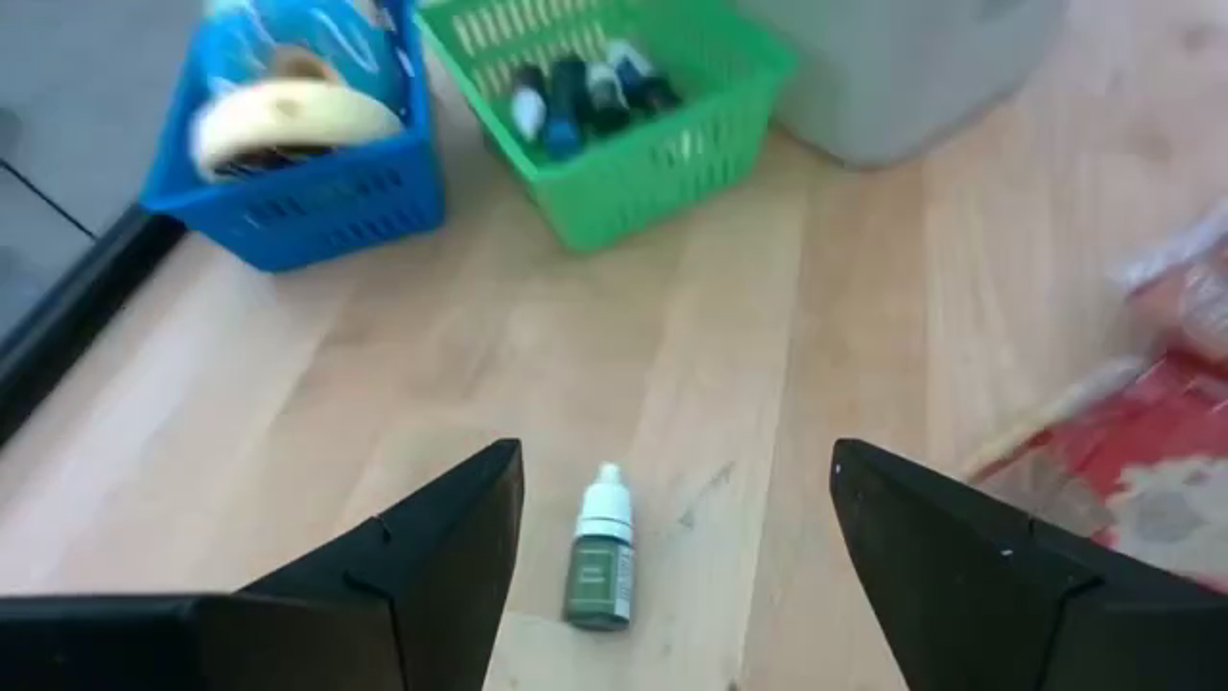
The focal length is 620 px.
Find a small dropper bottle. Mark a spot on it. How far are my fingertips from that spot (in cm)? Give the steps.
Where the fingertips would meet: at (676, 460), depth ≈ 11.0 cm
Small dropper bottle: at (599, 563), depth ≈ 17.6 cm
Ahead = object depth - fingertip depth = 17.6 - 11.0 = 6.6 cm
Right of the fingertips ≈ -1.6 cm
Down from the fingertips ≈ 4.1 cm
Total distance = √(ahead² + right² + down²) = √(6.6² + (-1.6)² + 4.1²) = 7.9 cm
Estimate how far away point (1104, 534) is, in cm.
16.6
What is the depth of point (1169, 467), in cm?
17.2
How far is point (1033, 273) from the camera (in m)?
0.23
